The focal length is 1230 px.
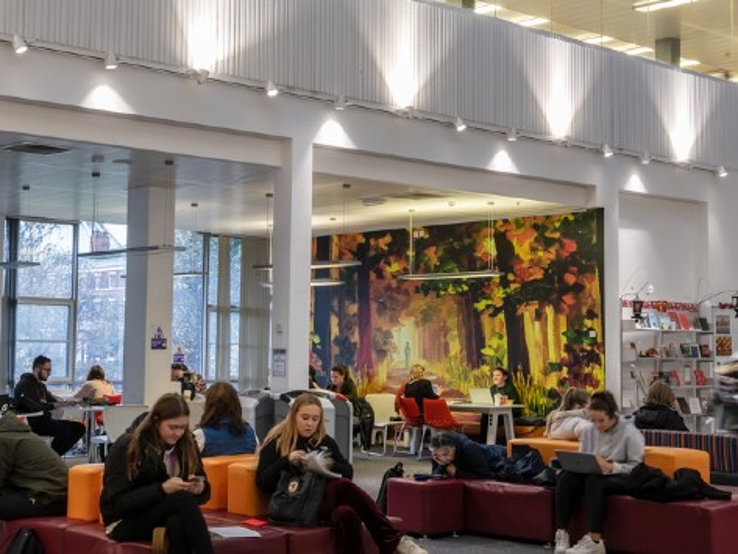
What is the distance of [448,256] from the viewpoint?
60.9 ft

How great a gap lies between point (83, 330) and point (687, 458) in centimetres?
1273

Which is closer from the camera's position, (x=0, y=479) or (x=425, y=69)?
(x=0, y=479)

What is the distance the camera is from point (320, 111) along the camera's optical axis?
13026mm

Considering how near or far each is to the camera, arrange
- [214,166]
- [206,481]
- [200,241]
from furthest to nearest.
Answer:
1. [200,241]
2. [214,166]
3. [206,481]

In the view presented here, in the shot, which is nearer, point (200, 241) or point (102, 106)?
point (102, 106)

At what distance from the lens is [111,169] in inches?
543

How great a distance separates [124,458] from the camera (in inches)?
246

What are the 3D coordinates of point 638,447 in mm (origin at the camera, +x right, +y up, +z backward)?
(1879, -1184, -8578)

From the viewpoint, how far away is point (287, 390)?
12652 millimetres

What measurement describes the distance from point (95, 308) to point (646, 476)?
43.7 feet

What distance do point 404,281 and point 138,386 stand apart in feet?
17.3

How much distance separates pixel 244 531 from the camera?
657 cm

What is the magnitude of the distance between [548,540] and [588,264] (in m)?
7.84

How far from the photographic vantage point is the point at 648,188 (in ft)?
54.5

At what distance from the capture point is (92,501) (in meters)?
6.85

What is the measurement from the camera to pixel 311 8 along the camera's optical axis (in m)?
12.9

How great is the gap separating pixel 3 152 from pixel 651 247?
888 cm

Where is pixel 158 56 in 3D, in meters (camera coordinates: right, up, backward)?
(-1.98, 2.07, -11.63)

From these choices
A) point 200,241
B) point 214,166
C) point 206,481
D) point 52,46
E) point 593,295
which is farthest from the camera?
point 200,241

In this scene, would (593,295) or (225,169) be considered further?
(593,295)

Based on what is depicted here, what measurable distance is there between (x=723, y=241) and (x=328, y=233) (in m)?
6.51

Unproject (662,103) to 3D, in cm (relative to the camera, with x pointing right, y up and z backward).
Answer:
(400, 236, -1681)
